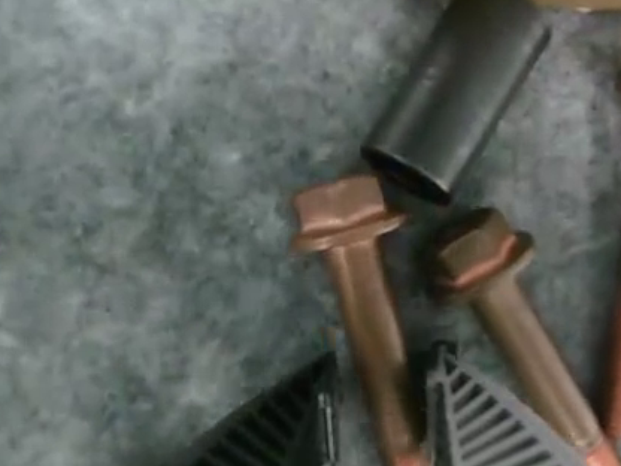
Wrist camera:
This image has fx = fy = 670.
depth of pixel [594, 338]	4.8 in
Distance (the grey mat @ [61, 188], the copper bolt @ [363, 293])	2.0 in
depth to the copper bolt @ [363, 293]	4.3 in
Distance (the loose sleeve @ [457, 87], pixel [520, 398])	2.3 in
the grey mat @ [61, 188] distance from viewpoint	4.4 in
